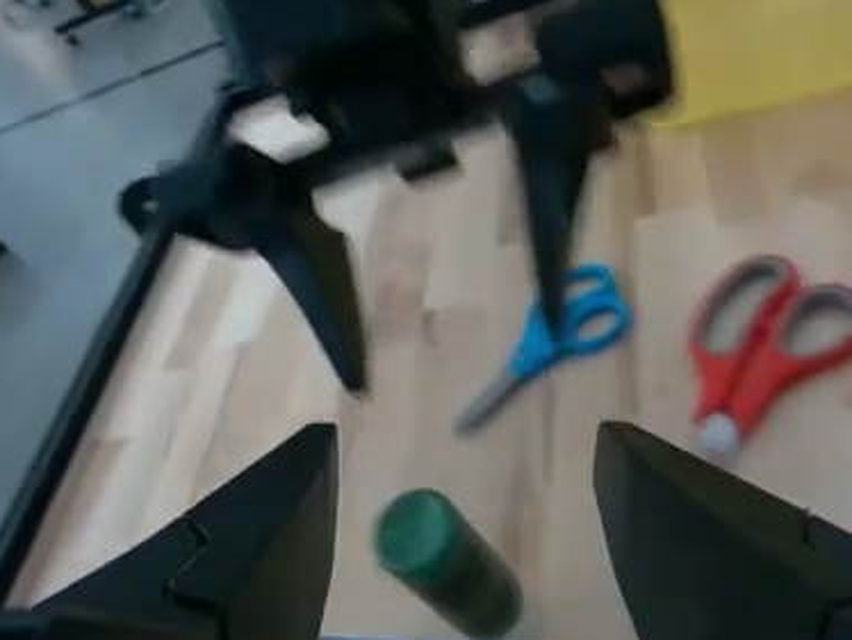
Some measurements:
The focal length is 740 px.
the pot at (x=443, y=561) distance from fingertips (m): 0.159
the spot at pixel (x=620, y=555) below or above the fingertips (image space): below
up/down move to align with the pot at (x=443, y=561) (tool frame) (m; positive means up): -0.109
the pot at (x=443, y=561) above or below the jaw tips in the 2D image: below
